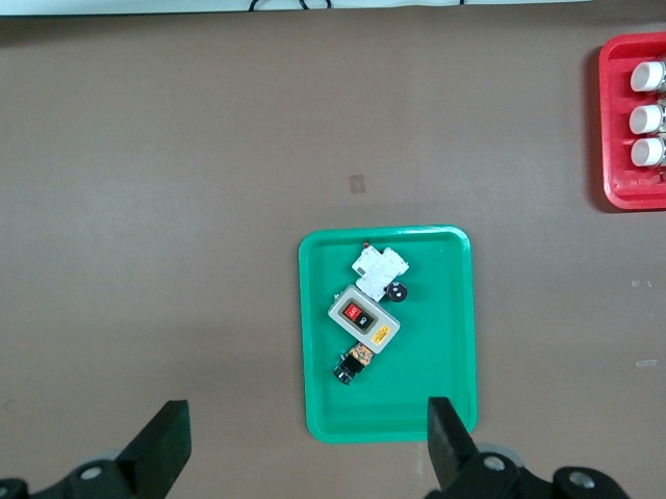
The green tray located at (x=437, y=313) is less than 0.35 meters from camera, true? no
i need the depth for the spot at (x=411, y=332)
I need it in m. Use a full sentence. The range from the camera to the spot at (x=411, y=332) is 0.64 meters.
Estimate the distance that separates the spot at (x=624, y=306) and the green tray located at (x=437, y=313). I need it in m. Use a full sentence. The direct distance between the spot at (x=624, y=306) and the green tray located at (x=437, y=313) works out to 0.30 meters.
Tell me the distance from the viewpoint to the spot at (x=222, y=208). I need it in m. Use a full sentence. The spot at (x=222, y=208) appears at a camera distance of 0.65 meters.
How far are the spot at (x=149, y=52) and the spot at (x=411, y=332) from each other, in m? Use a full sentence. Measured in 3D, the distance from the spot at (x=149, y=52) to the spot at (x=411, y=332) is 0.62 meters.
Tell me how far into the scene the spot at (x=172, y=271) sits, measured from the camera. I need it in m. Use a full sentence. Along the camera's viewing axis, the spot at (x=172, y=271) is 0.65 meters out.
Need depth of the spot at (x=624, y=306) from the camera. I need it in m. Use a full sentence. In this image, the depth of the spot at (x=624, y=306) is roughly 0.64 meters.
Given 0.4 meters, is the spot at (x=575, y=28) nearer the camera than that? no
